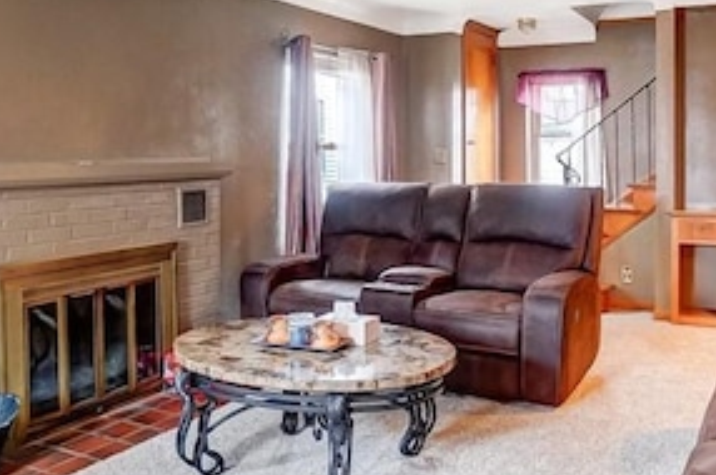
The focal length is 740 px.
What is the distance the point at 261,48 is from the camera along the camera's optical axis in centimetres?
483

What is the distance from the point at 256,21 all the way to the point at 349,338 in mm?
2491

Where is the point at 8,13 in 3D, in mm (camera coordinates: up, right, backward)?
(1007, -1501, -3517)

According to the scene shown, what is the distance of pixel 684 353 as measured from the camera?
4.29m

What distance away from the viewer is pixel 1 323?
3464 millimetres

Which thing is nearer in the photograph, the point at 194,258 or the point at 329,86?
the point at 194,258

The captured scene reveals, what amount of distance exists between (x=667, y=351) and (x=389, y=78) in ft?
10.0

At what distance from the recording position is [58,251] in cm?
369

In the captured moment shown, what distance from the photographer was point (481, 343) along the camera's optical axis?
3652mm

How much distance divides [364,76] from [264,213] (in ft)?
4.79

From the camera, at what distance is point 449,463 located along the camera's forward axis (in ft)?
9.89

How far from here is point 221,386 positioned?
295cm

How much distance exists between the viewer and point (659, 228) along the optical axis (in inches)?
201

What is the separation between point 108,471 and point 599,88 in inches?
203

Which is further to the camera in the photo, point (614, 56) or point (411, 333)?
point (614, 56)

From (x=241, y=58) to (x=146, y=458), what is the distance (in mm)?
2444

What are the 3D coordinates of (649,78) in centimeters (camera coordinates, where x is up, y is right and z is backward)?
(147, 270, -638)

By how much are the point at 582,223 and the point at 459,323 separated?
932 mm

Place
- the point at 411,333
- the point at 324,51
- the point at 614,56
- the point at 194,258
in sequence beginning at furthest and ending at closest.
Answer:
the point at 614,56 → the point at 324,51 → the point at 194,258 → the point at 411,333

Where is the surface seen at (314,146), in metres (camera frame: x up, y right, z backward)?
(0.63, -0.27, -5.07)

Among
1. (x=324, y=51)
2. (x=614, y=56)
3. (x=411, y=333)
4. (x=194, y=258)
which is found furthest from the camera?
(x=614, y=56)

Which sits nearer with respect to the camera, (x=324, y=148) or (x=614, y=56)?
(x=324, y=148)

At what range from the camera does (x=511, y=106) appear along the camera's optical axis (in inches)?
278
